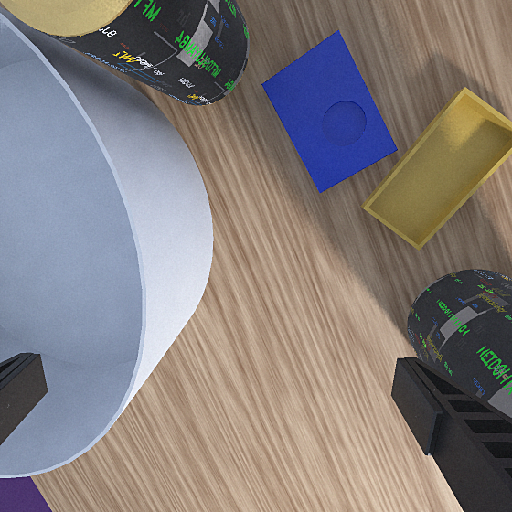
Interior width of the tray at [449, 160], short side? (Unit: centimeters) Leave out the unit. 4
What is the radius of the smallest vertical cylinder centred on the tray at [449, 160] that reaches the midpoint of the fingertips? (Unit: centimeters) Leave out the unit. 11
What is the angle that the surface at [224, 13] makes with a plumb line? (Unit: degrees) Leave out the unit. 0
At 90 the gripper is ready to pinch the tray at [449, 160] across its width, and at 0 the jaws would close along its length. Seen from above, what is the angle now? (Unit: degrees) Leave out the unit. 55
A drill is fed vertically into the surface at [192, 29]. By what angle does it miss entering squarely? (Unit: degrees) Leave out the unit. 90
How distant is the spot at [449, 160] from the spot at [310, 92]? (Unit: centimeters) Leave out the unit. 9
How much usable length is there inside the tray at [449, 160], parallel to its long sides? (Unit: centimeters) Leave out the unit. 8
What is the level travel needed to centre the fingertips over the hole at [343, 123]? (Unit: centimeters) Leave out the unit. 10
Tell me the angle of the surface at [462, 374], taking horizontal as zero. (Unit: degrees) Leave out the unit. 89
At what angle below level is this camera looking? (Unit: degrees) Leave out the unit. 72
